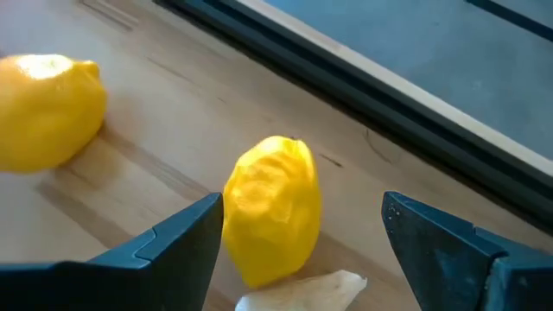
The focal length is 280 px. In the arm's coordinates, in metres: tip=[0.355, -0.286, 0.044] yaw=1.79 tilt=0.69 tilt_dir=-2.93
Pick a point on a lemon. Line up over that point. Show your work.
Lemon: at (272, 207)
Where the gripper would land: (307, 208)
Gap right in the image ≈ -0.015 m
Gap up in the image ≈ -0.001 m
Image right, in the arm's axes = (cos(yaw), sin(yaw)) = (cos(1.79), sin(1.79)) = (-0.217, 0.976)
Image up, in the arm's axes = (-sin(yaw), cos(yaw)) = (-0.976, -0.217)
Move = gap right × image right + gap up × image up = -0.015 × (-0.217, 0.976) + (-0.001) × (-0.976, -0.217) = (0.004, -0.014) m
Target = tip + move = (0.355, -0.286) + (0.004, -0.014) = (0.359, -0.300) m
Distance to move = √(0.004² + (-0.014)²) = 0.015 m
Lined up already (within 0.02 m)? 0.015 < 0.02, so yes
